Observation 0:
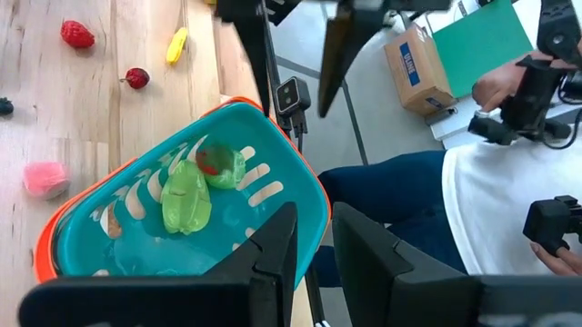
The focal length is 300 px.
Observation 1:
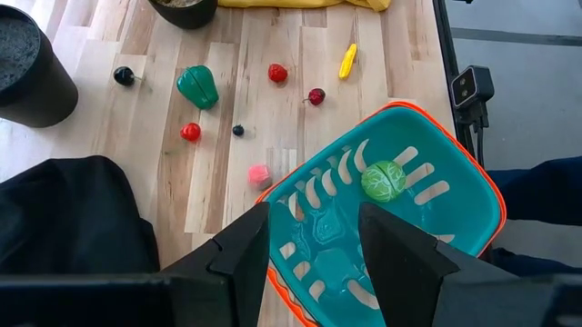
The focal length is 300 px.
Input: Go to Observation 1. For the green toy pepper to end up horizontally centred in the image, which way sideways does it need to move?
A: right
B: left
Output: A: right
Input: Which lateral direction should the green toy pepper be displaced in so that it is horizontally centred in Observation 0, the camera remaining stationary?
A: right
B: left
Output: A: right
